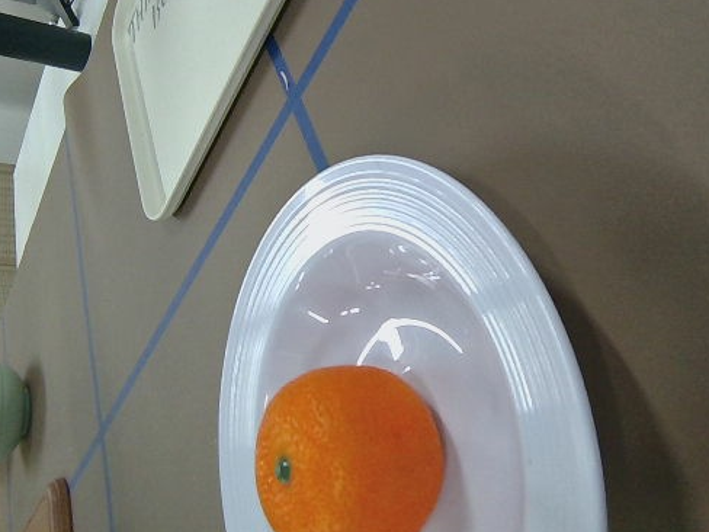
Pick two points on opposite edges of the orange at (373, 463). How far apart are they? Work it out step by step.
Physical size ≈ 7.0 cm
Edge pixels: (256, 463), (443, 463)
Size in the image = 443 - 256 = 187 px
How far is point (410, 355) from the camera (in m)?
0.264
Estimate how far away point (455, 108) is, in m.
0.275
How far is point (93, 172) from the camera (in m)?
0.703
